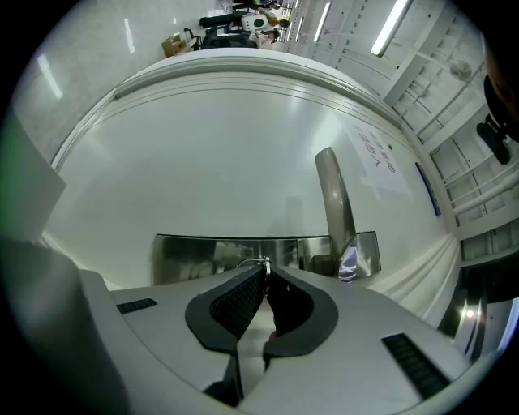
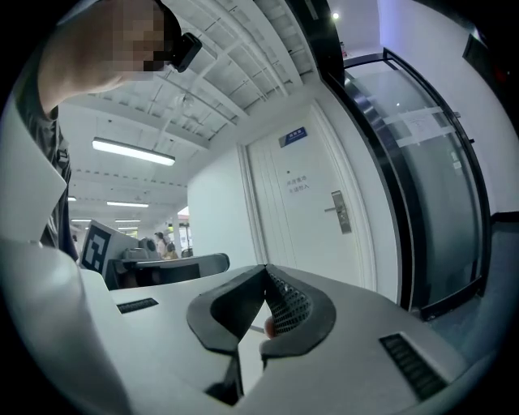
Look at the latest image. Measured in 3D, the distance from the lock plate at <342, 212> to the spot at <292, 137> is 0.837 meters.
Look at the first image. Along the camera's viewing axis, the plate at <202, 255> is 0.126 meters out.
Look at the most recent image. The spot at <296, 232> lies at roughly 0.998 meters from the camera.
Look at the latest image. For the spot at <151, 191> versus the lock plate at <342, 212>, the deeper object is the spot at <151, 191>.
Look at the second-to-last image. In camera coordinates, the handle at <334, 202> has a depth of 0.116 meters.
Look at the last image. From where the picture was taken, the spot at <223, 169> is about 1.507 meters away.
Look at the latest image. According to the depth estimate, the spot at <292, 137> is 1.107 meters from the camera.
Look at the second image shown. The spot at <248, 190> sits 1.257 meters from the camera.
